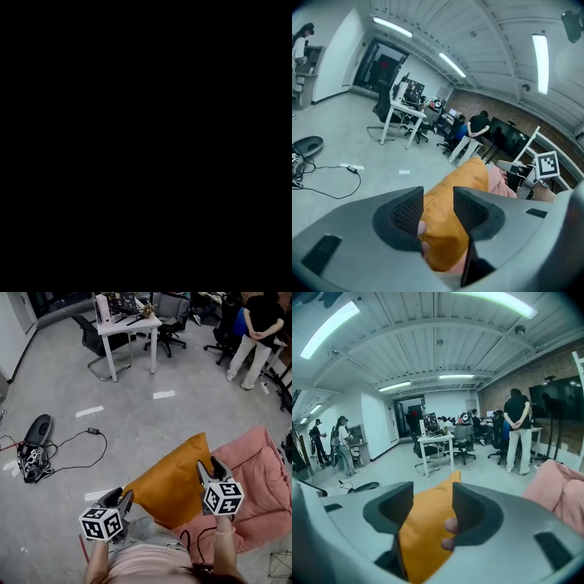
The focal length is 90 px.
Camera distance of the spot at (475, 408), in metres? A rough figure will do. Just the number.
3.1
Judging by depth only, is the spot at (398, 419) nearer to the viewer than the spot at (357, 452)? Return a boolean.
False
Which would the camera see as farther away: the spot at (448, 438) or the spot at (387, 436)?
spot at (387, 436)
